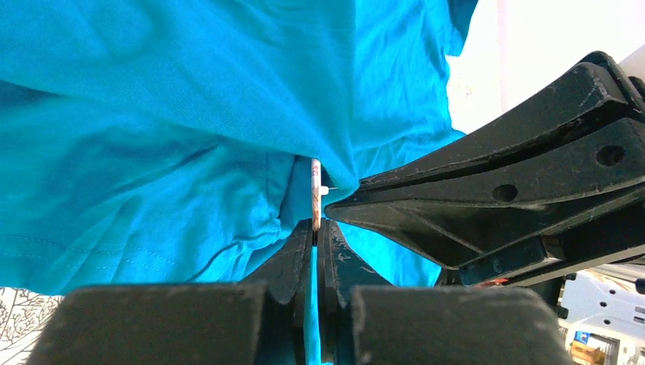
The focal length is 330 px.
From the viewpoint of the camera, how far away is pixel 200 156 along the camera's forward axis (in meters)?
0.18

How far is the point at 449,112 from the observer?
41.8 centimetres

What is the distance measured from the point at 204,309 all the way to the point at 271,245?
0.651ft

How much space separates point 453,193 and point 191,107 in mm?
119

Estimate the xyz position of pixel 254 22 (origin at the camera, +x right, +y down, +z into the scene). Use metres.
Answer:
(-0.038, -0.088, 0.175)

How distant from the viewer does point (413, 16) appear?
1.048 feet

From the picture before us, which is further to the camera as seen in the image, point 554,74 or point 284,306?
point 554,74

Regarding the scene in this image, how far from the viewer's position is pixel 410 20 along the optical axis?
0.32 m

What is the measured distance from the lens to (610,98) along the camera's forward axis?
0.11 metres

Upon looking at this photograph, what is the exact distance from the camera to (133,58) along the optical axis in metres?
0.14

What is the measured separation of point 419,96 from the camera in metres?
0.35

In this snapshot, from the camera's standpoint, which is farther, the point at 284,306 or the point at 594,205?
the point at 594,205

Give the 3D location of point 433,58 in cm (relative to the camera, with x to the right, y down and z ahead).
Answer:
(11.9, -14.0, 35.6)

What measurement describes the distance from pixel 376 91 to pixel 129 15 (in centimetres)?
20.4

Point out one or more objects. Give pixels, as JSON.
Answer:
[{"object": "brooch", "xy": [316, 191]}]

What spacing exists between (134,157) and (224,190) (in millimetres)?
52

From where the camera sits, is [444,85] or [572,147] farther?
[444,85]

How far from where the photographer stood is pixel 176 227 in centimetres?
17.5
